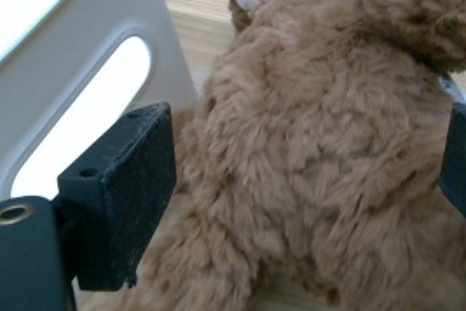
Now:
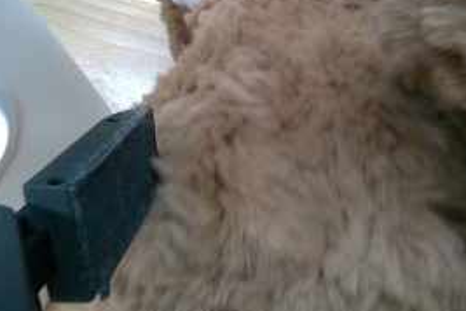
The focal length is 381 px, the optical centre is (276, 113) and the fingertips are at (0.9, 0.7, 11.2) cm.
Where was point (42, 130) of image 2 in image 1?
[167, 71]
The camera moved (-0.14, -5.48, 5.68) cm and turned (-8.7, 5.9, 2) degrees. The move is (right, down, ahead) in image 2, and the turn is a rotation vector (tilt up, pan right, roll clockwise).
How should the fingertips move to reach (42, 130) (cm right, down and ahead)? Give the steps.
Same point in image 1: (167, 71)
Lens distortion: small
Without the rotation = (167, 71) rotated by (8.7, -5.9, -2) degrees = (117, 13)
Shift in y = 13 − 130 = -117 px
Pixels from centre = 13 − 113 = -100 px
Depth = (focal length × move down − pixels from centre × move ahead) / shift = (381 × (-5.48) − (-100) × 5.68) / (-117) = (-2087.88 − (-568)) / (-117) = -1519.88 / (-117) = 13.0 cm
Right of the camera = (x − centre x) × depth / focal length = (42 − 276) × 13.0 / 381 = -8.0 cm
Down from the camera = (y − centre y) × depth / focal length = (130 − 113) × 13.0 / 381 = 0.6 cm
From the fingertips = (right, down, depth) − fingertips = (-8.0, 0.6, 13.0) − (0.9, 0.7, 11.2) = (-8.9, -0.1, 1.8) cm
Between the fingers? no
